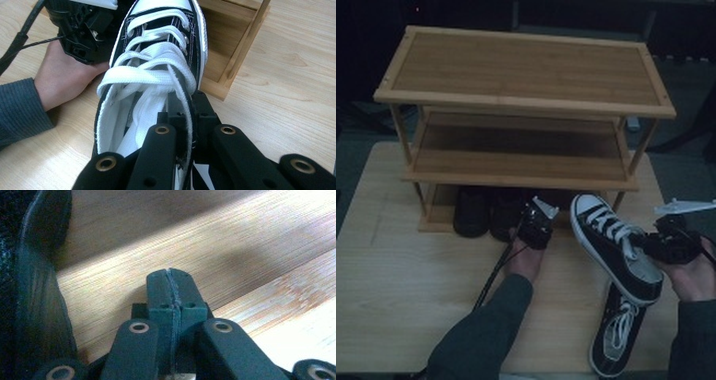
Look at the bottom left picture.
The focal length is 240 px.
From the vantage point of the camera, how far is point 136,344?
0.062 meters

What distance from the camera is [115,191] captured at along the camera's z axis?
159mm

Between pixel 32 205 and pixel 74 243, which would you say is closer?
pixel 32 205

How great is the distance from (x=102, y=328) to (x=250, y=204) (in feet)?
0.384

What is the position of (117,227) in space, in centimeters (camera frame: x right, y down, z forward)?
(-3.1, -3.5, 14.1)

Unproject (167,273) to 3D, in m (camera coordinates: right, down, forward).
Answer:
(0.000, -0.005, 0.095)

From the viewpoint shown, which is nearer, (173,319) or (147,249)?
(173,319)

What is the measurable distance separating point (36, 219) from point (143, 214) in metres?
0.066

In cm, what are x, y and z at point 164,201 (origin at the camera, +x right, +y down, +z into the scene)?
(-0.2, -5.4, 15.4)

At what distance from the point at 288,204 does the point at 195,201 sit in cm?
5.7

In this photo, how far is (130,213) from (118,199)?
0.66 inches

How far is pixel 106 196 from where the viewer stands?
0.511ft

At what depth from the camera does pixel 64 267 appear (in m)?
0.125

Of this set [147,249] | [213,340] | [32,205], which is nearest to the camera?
[213,340]

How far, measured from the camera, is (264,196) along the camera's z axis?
0.158 meters

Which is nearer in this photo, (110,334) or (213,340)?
(213,340)

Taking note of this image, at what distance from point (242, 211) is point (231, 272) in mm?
47

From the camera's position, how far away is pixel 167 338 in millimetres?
77

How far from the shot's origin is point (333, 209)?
0.152 metres

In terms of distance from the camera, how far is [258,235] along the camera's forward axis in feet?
0.460

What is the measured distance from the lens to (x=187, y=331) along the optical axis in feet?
0.253

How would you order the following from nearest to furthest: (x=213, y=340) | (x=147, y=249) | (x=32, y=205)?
1. (x=213, y=340)
2. (x=32, y=205)
3. (x=147, y=249)

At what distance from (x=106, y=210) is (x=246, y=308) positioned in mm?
102
